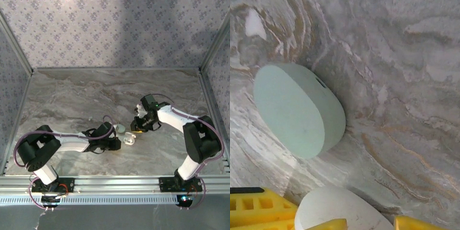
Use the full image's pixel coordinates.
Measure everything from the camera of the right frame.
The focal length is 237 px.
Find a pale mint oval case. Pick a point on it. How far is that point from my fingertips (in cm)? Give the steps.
Where the fingertips would meet: pixel (370, 228), depth ≈ 9.3 cm
Pale mint oval case: pixel (298, 109), depth ≈ 12.3 cm
Forward = object depth - fingertip depth = 12.3 - 9.3 = 3.0 cm
Right of the fingertips ≈ -3.8 cm
Down from the fingertips ≈ -5.1 cm
Total distance = sqrt(forward^2 + right^2 + down^2) = sqrt(3.0^2 + (-3.8)^2 + (-5.1)^2) = 7.0 cm
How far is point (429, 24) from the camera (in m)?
0.102
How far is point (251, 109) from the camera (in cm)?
18.9
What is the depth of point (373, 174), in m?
0.144
